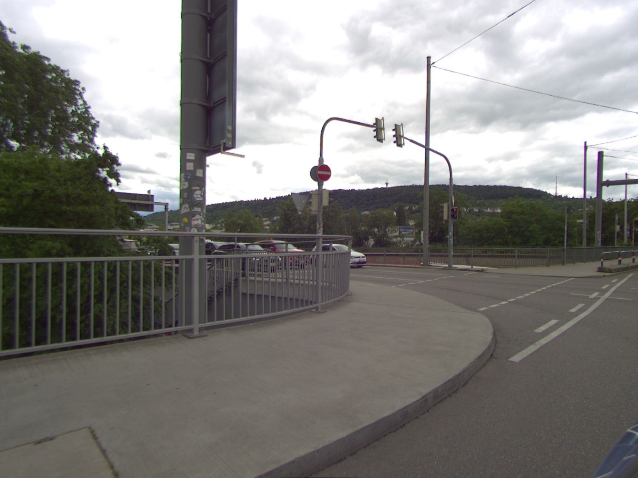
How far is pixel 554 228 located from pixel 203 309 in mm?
58626

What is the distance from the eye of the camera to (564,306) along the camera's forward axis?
9325 millimetres

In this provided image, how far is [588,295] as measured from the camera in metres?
11.1

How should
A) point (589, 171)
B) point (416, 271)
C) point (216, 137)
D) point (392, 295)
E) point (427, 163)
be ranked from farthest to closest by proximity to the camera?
point (589, 171)
point (427, 163)
point (416, 271)
point (392, 295)
point (216, 137)

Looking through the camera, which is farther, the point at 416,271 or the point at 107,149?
the point at 416,271

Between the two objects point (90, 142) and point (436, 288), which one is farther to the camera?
point (90, 142)

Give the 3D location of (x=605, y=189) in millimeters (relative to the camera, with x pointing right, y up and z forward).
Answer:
(20905, 3493, 28699)

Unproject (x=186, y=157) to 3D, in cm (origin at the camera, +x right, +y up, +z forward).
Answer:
(-180, 106, 537)

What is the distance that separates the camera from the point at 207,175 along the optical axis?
557cm

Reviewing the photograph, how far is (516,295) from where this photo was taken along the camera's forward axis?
36.3 feet

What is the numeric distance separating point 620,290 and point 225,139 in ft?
42.1

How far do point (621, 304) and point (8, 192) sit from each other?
58.4 feet

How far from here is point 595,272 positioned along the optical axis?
17850mm

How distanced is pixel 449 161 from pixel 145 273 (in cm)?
1908

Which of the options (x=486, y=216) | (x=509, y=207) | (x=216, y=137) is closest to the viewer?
(x=216, y=137)

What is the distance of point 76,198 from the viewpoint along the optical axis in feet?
39.4

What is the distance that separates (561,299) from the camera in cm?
1031

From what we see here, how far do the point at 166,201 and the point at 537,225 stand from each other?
53127 mm

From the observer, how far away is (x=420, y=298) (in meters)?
8.94

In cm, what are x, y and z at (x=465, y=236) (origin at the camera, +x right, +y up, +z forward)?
(2438, 49, 6552)

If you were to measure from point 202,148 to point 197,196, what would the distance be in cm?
64

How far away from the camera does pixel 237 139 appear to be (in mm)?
5302

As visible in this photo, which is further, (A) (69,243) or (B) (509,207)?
(B) (509,207)
